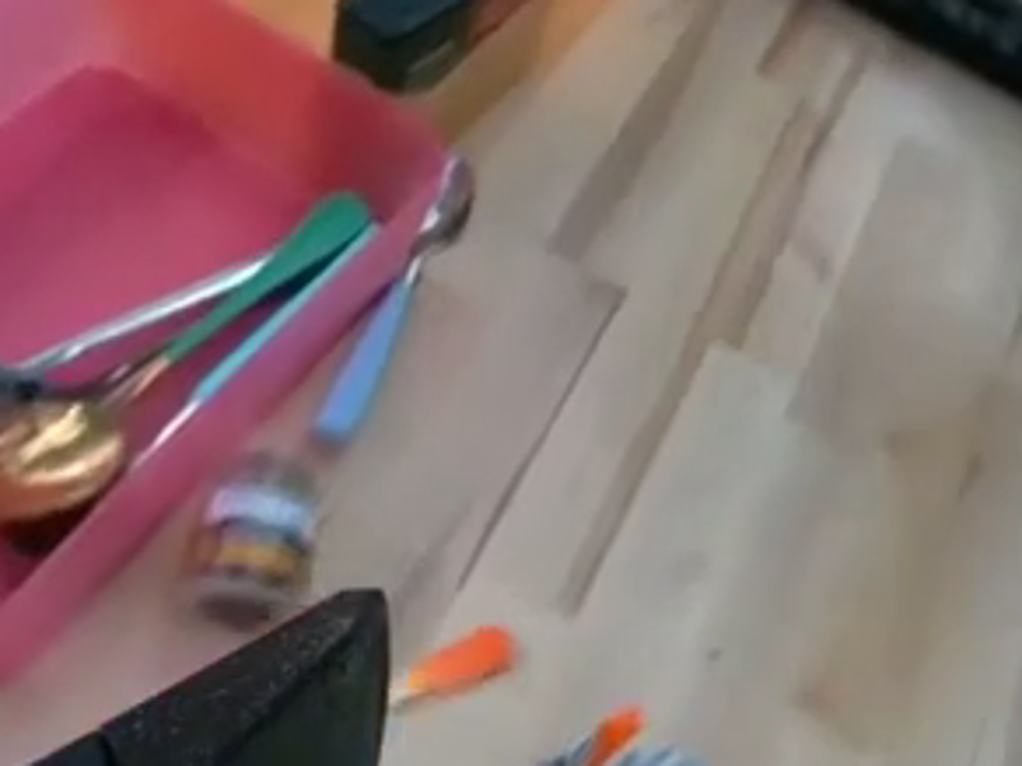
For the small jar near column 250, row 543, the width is 37 mm.
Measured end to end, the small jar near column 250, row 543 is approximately 57 mm.
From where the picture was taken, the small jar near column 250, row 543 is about 365 mm away.
